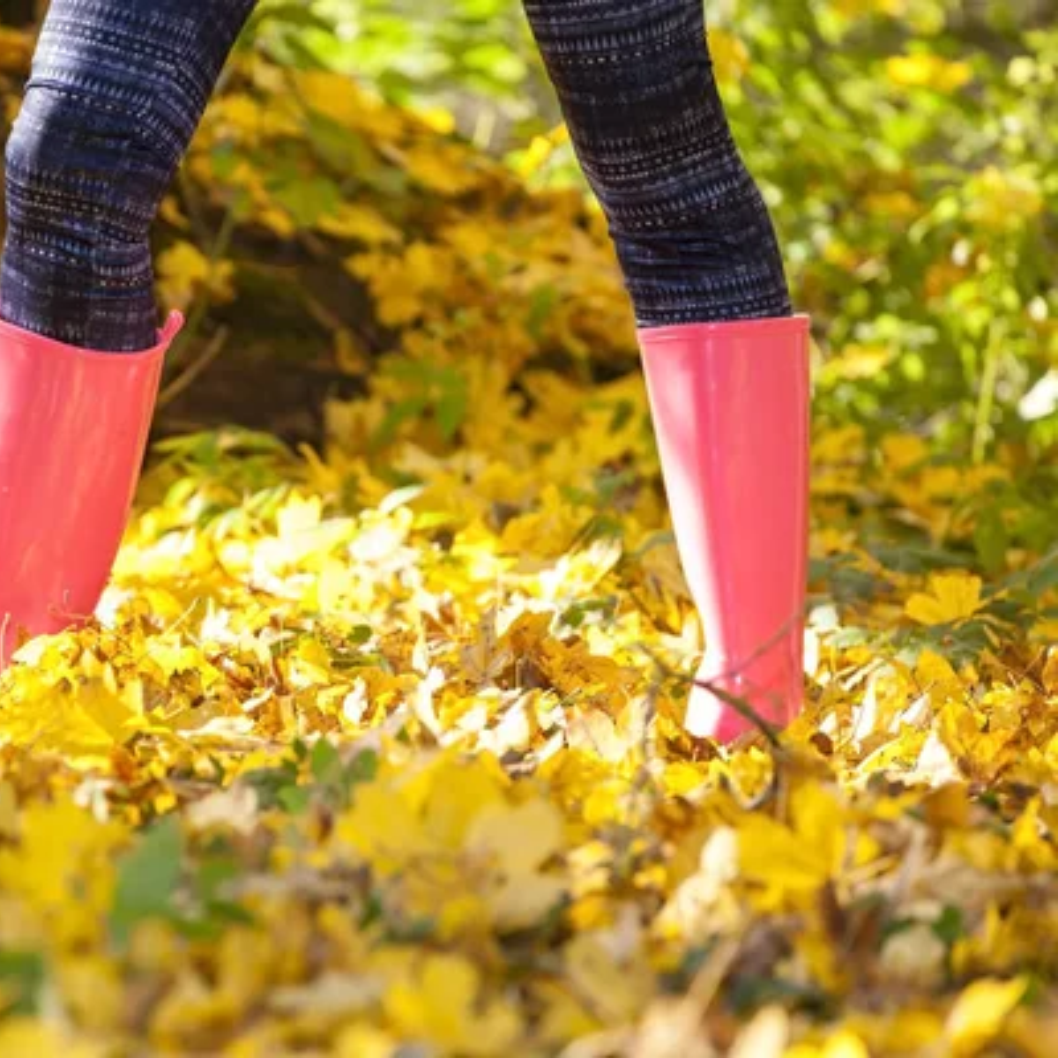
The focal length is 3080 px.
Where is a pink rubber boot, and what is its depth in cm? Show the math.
Position in the image: (736, 506)
Edges: (726, 326), (752, 728)
Span in pixels = sqrt((752 - 726)**2 + (728 - 326)**2) = 403 px
Physical span ~ 33.0 cm
Distance from the camera = focal length * physical span / span in pixels = 3080 * 33.0 / 403 = 252.2 cm
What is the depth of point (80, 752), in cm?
221.0
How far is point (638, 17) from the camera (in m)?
2.42
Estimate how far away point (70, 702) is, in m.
2.23
